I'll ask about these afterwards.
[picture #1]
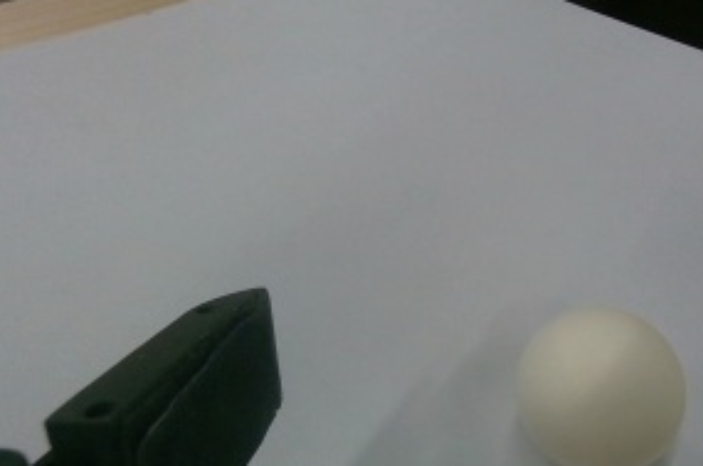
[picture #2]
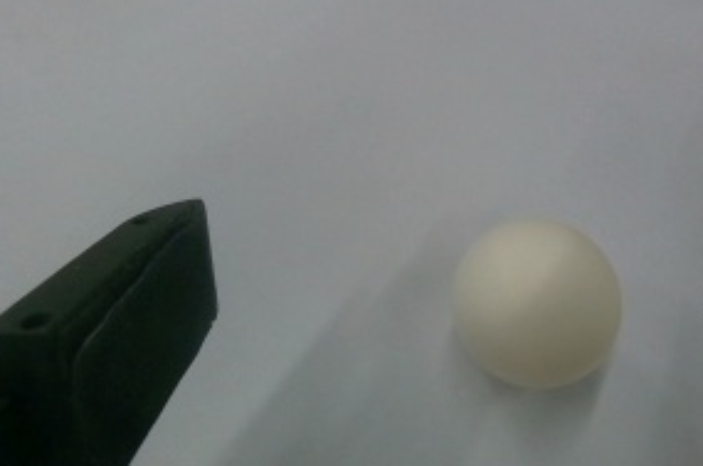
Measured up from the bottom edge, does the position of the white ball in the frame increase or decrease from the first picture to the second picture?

increase

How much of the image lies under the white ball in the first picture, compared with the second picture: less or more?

less

